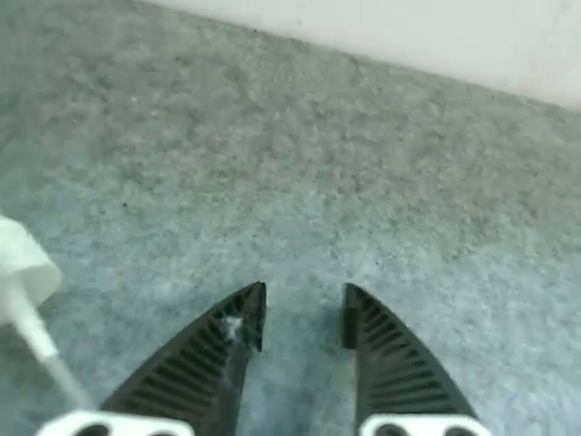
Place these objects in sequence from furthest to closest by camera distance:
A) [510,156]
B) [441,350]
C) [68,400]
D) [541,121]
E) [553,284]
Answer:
[541,121], [510,156], [553,284], [441,350], [68,400]

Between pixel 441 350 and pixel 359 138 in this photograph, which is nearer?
pixel 441 350

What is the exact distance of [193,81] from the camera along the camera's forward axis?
16.6 cm

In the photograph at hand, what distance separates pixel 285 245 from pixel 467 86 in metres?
0.142

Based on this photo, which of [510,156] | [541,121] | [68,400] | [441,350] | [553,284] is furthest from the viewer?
[541,121]

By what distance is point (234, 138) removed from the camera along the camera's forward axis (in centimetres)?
15.6

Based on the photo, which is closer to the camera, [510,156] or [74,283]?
[74,283]

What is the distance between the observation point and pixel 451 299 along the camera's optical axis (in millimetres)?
143

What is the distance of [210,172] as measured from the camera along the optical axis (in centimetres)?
14.6

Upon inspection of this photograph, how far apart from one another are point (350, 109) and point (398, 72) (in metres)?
0.044

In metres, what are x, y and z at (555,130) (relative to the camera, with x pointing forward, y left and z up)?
(0.214, -0.133, 0.046)

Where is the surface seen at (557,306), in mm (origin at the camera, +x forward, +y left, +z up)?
(153, -96, -33)

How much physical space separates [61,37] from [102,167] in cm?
6.6

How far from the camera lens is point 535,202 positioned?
0.180 meters

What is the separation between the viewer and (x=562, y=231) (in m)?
0.174

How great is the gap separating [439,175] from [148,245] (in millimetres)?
118

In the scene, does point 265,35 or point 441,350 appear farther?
point 265,35

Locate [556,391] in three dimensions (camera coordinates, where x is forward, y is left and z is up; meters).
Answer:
(0.134, -0.084, -0.057)

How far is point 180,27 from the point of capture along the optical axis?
18.3 cm

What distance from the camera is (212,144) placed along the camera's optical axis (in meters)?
0.152

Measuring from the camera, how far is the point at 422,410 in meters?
0.079

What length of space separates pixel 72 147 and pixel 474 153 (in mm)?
162

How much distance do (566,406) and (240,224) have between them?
4.82 inches
